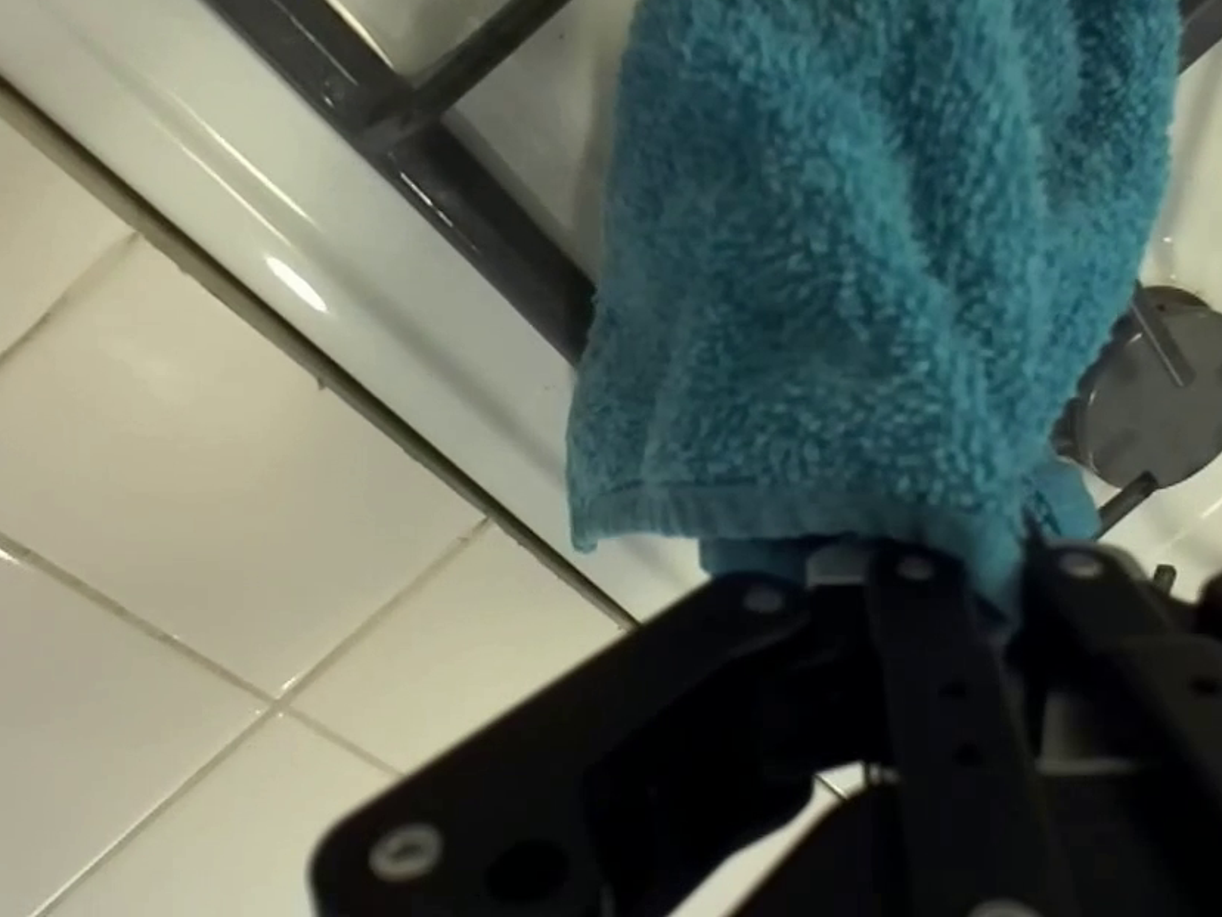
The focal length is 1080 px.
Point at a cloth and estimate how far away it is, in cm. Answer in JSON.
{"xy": [889, 222], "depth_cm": 13.8}
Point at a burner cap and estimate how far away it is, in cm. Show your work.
Pixel: (1169, 392)
Edges: (1110, 482), (1218, 313)
Apparent span = √((1218 - 1110)² + (482 - 313)²) = 201 px
Actual span ≈ 6.5 cm
Distance = focal length · actual span / apparent span = 1080 · 6.5 / 201 = 34.9 cm
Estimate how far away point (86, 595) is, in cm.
27.4
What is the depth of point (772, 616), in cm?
11.6
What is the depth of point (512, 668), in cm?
32.0
